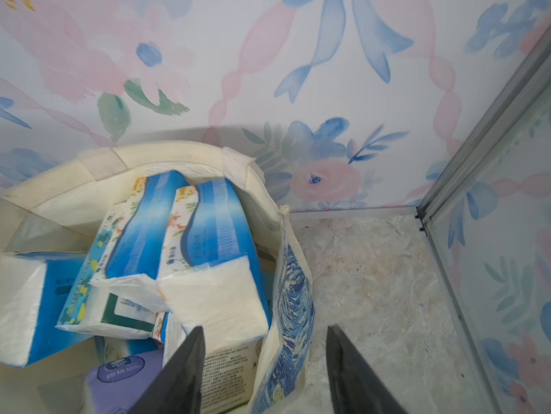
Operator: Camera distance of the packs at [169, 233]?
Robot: 7.5 in.
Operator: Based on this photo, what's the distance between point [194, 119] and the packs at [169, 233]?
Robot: 9.2 in.
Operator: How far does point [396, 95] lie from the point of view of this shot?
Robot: 13.4 in.
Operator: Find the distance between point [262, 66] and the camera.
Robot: 12.1 in.
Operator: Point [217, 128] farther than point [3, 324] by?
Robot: 6.6 in.
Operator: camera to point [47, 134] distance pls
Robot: 14.9 in.
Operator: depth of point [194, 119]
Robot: 14.4 in.
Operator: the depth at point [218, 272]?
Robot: 6.3 in.
